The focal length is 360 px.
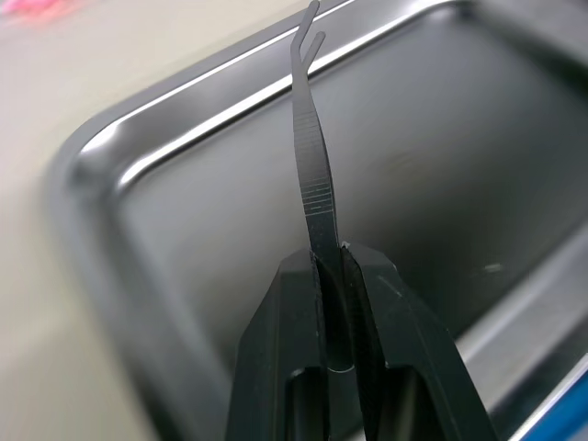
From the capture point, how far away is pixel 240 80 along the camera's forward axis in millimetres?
191

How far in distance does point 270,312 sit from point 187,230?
101 mm

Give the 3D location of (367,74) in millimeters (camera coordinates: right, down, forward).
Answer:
(42, -85, 207)

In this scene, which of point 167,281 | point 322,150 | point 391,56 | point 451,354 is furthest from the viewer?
point 391,56

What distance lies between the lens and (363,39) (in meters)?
0.217

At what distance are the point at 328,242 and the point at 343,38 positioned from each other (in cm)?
16.7

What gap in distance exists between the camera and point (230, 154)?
181mm

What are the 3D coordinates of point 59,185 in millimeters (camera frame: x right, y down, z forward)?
(-106, -16, 159)

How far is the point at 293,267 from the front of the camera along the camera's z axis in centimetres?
8.1

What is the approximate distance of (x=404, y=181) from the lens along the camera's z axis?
0.168m

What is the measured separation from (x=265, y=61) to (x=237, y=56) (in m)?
0.015

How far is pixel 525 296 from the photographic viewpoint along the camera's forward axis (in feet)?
0.443

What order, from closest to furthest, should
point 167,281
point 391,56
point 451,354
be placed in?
point 451,354
point 167,281
point 391,56

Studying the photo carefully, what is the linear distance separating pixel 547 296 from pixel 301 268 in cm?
11.0

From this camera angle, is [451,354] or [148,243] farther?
[148,243]

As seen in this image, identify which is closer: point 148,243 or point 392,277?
point 392,277

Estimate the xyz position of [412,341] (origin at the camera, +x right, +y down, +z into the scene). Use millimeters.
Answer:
(20, 20, 61)

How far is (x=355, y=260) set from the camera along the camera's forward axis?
0.081 meters

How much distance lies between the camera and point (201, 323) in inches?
5.34

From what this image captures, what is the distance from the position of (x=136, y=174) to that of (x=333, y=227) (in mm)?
121

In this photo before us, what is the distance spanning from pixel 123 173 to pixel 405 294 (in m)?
0.151

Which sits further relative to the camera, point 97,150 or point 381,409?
point 97,150

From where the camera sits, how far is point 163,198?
16.8 cm
